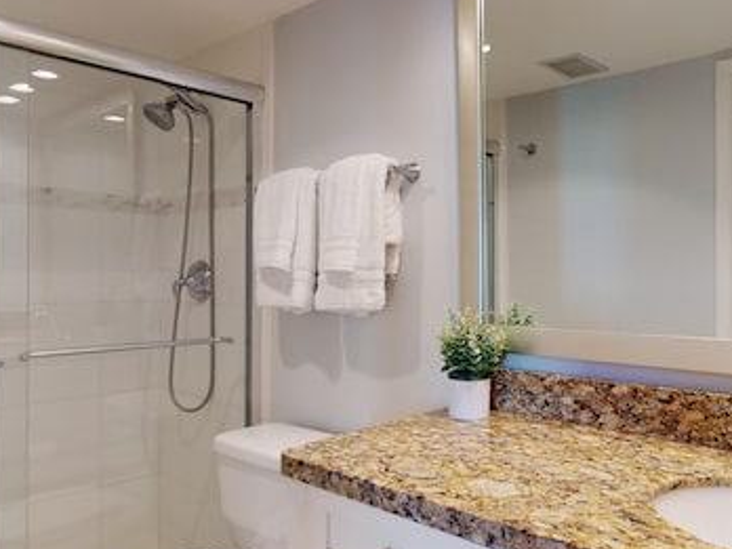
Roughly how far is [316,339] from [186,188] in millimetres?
786

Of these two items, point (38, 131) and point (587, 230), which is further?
point (38, 131)

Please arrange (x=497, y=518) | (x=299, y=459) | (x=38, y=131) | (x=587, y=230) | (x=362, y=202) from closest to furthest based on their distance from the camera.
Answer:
(x=497, y=518) < (x=299, y=459) < (x=587, y=230) < (x=362, y=202) < (x=38, y=131)

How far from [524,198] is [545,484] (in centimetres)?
76

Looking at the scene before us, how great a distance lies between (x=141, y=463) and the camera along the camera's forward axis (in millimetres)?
2451

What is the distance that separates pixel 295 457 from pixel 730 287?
875mm

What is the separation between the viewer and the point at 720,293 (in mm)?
1134

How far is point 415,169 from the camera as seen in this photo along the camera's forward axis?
1.68 metres

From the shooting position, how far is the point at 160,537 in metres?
2.47

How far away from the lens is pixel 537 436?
1235mm

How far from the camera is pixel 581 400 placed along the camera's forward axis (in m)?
1.31

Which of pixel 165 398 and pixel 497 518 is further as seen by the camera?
pixel 165 398

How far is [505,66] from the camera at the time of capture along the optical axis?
150cm

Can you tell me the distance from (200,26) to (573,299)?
163 centimetres

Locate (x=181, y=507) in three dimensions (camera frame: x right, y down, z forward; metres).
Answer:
(-0.66, 0.86, 2.41)

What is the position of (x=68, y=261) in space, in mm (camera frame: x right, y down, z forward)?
(-984, -42, 2254)

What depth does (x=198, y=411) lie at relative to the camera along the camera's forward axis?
2376mm

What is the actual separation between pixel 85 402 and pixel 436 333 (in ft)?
4.50

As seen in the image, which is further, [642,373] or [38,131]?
[38,131]

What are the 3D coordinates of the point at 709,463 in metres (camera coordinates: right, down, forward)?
(0.60, 0.33, 1.02)

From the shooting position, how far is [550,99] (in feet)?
4.73

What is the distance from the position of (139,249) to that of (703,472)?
6.51 ft

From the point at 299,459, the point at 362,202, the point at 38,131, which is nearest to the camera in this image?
the point at 299,459
